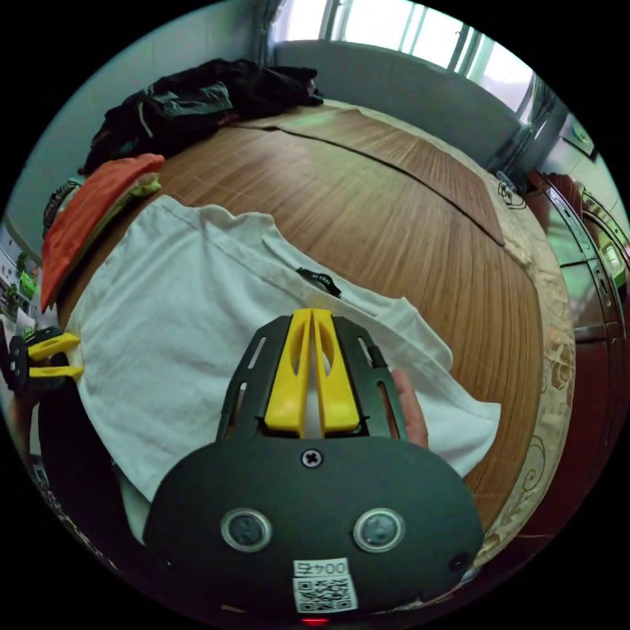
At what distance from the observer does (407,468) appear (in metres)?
0.04

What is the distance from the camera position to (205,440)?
5.36 inches

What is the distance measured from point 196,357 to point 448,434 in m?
0.29

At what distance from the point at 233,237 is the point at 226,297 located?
0.09 metres

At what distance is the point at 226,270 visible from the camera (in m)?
0.19

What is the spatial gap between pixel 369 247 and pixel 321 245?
0.07 m

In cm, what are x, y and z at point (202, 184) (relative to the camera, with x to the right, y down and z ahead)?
(-22.5, -26.3, 25.7)

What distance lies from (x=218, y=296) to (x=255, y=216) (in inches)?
5.00

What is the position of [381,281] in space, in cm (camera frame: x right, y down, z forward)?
(8.2, -4.9, 22.3)

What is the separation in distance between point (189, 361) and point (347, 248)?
0.23 metres

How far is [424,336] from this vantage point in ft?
0.59

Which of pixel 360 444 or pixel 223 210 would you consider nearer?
pixel 360 444

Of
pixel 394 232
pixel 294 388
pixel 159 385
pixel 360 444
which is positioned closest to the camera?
pixel 360 444

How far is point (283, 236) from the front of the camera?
9.02 inches

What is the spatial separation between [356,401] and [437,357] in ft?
0.52

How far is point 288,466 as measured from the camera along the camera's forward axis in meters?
0.04

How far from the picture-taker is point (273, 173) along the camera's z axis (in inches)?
10.96

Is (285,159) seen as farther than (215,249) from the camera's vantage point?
Yes

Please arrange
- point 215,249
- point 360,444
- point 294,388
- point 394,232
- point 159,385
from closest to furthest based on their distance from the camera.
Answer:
point 360,444
point 294,388
point 159,385
point 215,249
point 394,232

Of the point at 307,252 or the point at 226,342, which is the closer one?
the point at 226,342

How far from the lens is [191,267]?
18.9cm

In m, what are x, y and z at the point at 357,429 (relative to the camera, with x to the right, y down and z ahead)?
(0.015, 0.041, 0.060)

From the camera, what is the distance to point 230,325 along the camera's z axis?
0.572 feet
